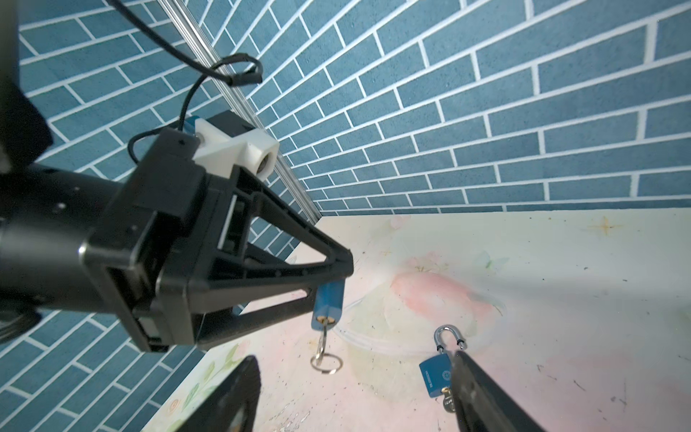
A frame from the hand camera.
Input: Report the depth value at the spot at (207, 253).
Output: 3.8 inches
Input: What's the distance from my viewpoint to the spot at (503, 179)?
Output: 16.3 inches
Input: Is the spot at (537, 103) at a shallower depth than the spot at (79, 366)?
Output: Yes
